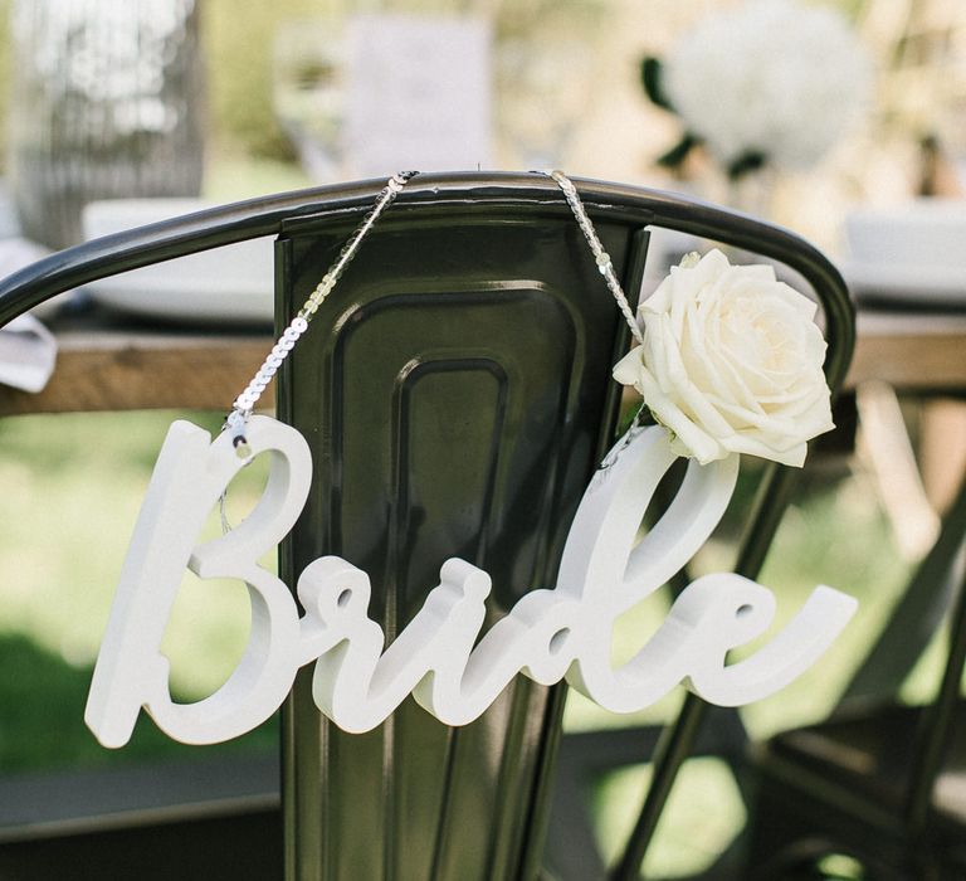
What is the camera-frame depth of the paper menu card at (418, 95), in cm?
131.2
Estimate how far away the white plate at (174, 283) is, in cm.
73.5
